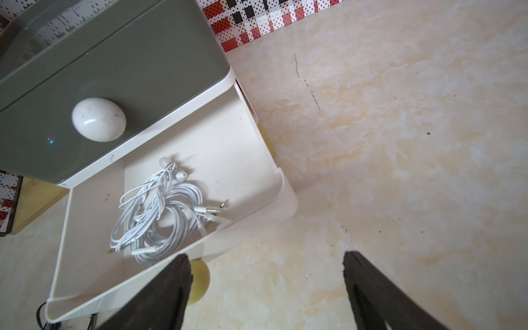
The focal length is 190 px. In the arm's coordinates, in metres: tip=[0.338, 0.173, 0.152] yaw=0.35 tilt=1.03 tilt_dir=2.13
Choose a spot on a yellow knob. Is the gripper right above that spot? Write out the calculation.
Yellow knob: pixel (199, 280)
Going straight down, the gripper lands at: (307, 274)
Error right in the image ≈ -0.064 m
Error up in the image ≈ -0.005 m
Image right, in the arm's axes = (cos(yaw), sin(yaw)) = (cos(0.35), sin(0.35)) = (0.939, 0.343)
Image up, in the arm's axes = (-sin(yaw), cos(yaw)) = (-0.343, 0.939)
Move = error right × image right + error up × image up = -0.064 × (0.939, 0.343) + (-0.005) × (-0.343, 0.939) = (-0.058, -0.027) m
Target = tip + move = (0.338, 0.173) + (-0.058, -0.027) = (0.280, 0.146) m
Length of the move = √((-0.058)² + (-0.027)²) = 0.064 m
Lined up (within 0.02 m)? 0.064 ≥ 0.02, so no
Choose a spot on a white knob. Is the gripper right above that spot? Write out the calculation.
White knob: pixel (98, 118)
Going straight down, the gripper lands at: (307, 274)
Error right in the image ≈ -0.105 m
Error up in the image ≈ 0.083 m
Image right, in the arm's axes = (cos(yaw), sin(yaw)) = (cos(0.35), sin(0.35)) = (0.939, 0.343)
Image up, in the arm's axes = (-sin(yaw), cos(yaw)) = (-0.343, 0.939)
Move = error right × image right + error up × image up = -0.105 × (0.939, 0.343) + 0.083 × (-0.343, 0.939) = (-0.127, 0.042) m
Target = tip + move = (0.338, 0.173) + (-0.127, 0.042) = (0.211, 0.215) m
Length of the move = √((-0.127)² + 0.042²) = 0.134 m
Lined up (within 0.02 m)? 0.134 ≥ 0.02, so no
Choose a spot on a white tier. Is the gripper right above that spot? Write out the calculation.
White tier: pixel (248, 137)
Going straight down, the gripper lands at: (307, 274)
Error right in the image ≈ -0.040 m
Error up in the image ≈ 0.126 m
Image right, in the arm's axes = (cos(yaw), sin(yaw)) = (cos(0.35), sin(0.35)) = (0.939, 0.343)
Image up, in the arm's axes = (-sin(yaw), cos(yaw)) = (-0.343, 0.939)
Move = error right × image right + error up × image up = -0.040 × (0.939, 0.343) + 0.126 × (-0.343, 0.939) = (-0.081, 0.105) m
Target = tip + move = (0.338, 0.173) + (-0.081, 0.105) = (0.257, 0.278) m
Length of the move = √((-0.081)² + 0.105²) = 0.133 m
Lined up (within 0.02 m)? 0.133 ≥ 0.02, so no
